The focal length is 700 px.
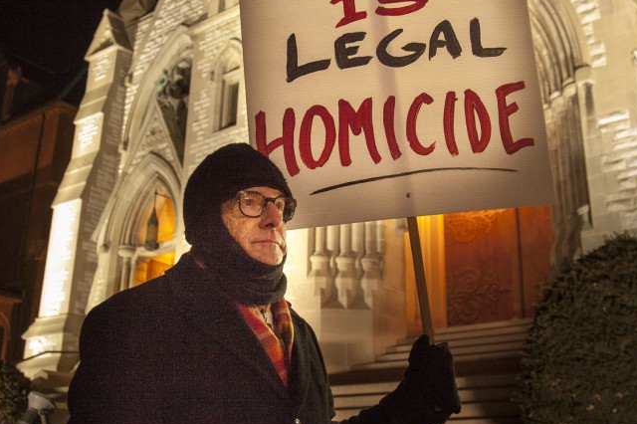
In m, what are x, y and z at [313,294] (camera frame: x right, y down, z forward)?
(-0.07, 1.18, 10.17)

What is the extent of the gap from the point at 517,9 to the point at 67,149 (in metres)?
21.6

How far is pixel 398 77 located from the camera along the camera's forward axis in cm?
267

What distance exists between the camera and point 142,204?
52.0ft

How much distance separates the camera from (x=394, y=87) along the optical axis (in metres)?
2.65

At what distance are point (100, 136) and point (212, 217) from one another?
15768mm

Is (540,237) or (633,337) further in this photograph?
(540,237)

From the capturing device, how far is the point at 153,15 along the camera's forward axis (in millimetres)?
17705

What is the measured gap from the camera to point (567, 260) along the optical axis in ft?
25.8

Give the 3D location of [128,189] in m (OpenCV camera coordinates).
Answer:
(-4.18, -0.51, 15.72)

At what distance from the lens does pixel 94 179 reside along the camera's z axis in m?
16.2

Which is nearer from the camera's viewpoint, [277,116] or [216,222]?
[216,222]

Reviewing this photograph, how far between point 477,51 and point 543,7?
7756 millimetres

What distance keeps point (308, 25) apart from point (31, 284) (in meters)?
20.4

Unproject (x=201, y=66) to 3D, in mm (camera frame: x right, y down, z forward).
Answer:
(-2313, -2899, 13855)

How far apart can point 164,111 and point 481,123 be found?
13.8 metres

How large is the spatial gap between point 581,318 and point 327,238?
5703 mm

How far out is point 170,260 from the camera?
15.9 metres

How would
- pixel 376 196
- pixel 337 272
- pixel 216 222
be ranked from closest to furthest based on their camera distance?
1. pixel 216 222
2. pixel 376 196
3. pixel 337 272

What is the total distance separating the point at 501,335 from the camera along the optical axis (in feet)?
29.0

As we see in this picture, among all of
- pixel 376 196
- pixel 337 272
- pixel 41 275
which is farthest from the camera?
pixel 41 275

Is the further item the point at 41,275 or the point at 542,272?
the point at 41,275

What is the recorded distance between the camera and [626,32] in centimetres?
846
